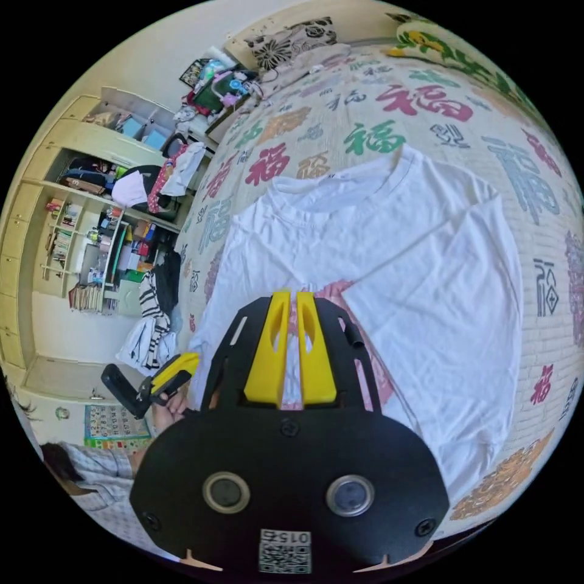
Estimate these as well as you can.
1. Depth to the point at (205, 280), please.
14.8 inches
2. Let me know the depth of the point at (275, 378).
2.6 inches
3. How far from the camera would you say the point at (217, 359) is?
2.8 inches
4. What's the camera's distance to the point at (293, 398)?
7.5 inches
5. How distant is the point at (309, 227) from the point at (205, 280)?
11.1 inches
